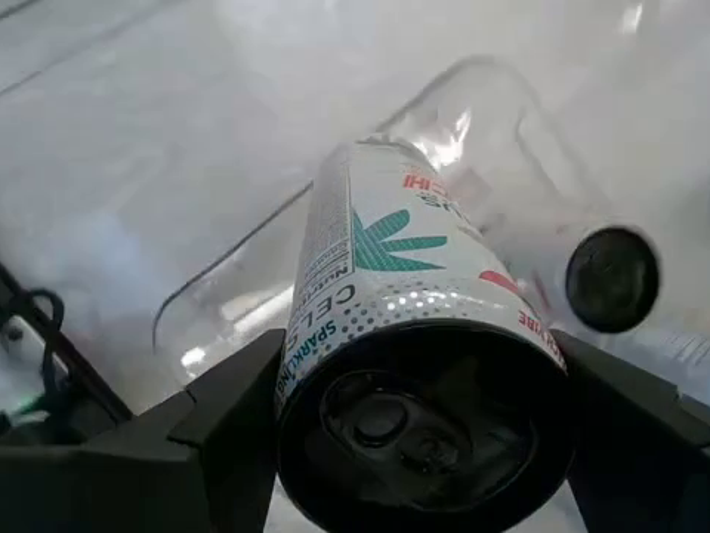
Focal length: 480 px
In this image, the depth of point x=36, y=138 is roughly 0.332 m.
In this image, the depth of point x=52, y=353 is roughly 0.342 m.
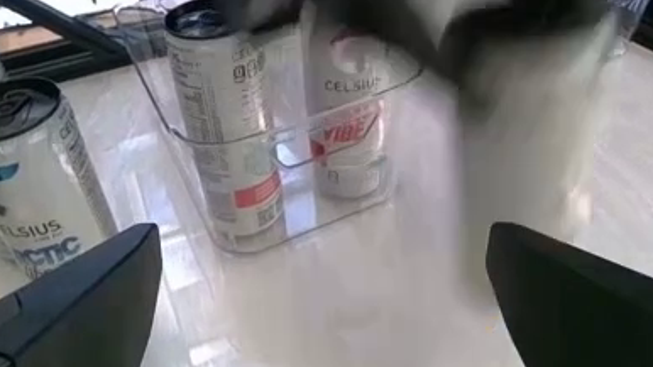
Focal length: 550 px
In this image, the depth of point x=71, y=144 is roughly 0.264 m.
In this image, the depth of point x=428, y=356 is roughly 0.330 m.
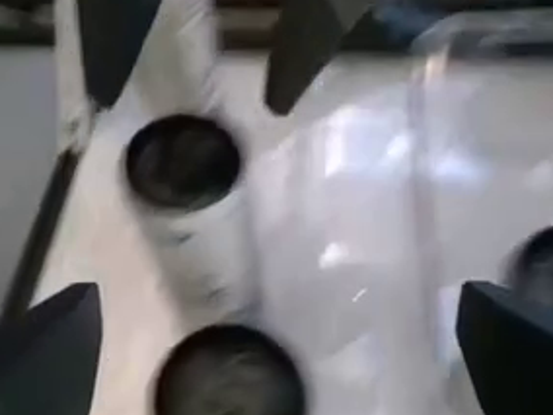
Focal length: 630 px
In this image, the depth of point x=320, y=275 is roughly 0.413 m.
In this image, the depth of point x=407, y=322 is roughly 0.393 m.
